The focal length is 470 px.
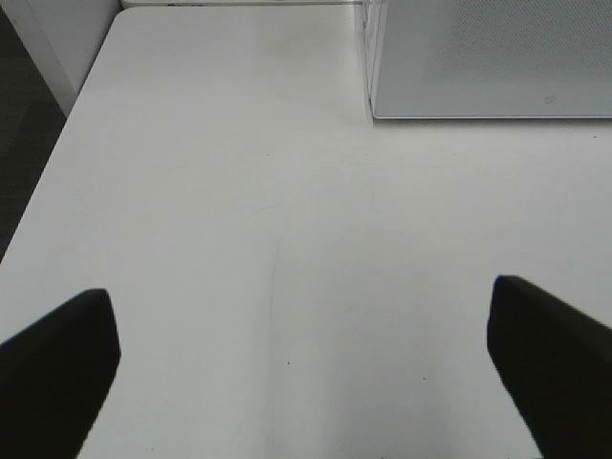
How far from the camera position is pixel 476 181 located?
467 mm

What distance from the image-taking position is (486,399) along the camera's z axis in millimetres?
345

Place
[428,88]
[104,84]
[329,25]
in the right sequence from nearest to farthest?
[428,88] → [104,84] → [329,25]

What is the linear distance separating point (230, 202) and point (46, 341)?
375mm

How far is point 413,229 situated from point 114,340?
0.349 metres

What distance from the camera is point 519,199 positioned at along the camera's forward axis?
45.1 cm

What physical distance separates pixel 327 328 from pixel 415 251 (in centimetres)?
10.8

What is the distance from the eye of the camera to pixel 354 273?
16.19 inches

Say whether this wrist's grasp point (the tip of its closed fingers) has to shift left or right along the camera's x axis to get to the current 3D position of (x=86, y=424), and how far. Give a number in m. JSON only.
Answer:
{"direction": "left", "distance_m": 0.048}

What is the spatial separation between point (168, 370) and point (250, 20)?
0.484 metres

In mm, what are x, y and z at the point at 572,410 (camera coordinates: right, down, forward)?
(51, 38, 90)

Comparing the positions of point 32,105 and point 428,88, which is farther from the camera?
point 32,105

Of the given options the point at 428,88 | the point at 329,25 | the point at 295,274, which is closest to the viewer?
the point at 295,274

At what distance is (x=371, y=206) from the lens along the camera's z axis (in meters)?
0.455

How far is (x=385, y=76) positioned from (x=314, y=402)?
0.989 ft

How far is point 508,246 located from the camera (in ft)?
1.381

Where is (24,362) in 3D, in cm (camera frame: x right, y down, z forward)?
(-5.0, 2.7, 8.5)

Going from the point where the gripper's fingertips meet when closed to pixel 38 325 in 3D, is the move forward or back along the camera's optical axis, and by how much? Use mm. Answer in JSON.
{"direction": "back", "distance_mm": 22}

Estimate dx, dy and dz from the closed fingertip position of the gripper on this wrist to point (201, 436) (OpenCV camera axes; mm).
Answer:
(-73, 130, 217)

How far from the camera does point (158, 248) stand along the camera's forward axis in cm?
43.6

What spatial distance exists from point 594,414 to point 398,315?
12.18 inches

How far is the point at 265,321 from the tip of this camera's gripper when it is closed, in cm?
27.6

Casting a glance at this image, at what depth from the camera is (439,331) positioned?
377 mm

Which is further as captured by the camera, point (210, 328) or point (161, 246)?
point (161, 246)

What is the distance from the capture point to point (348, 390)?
1.157 ft

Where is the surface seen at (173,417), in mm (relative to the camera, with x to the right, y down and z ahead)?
(-95, 152, 346)

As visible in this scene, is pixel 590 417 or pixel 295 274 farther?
pixel 295 274
